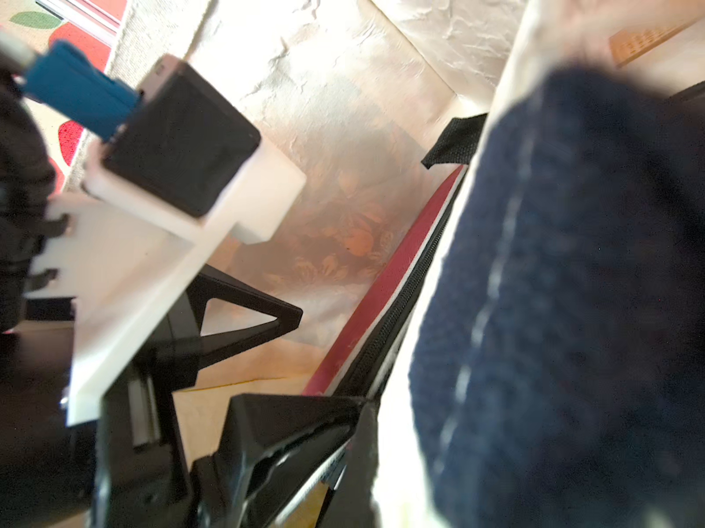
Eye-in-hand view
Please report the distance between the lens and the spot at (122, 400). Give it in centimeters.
9.4 centimeters.
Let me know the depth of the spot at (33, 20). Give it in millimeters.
606 millimeters.
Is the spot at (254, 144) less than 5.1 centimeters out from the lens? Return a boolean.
False
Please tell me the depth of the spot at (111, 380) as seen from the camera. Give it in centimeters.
8.9 centimeters.
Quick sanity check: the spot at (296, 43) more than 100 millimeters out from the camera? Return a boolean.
True
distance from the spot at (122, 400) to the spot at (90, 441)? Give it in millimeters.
13 millimeters.
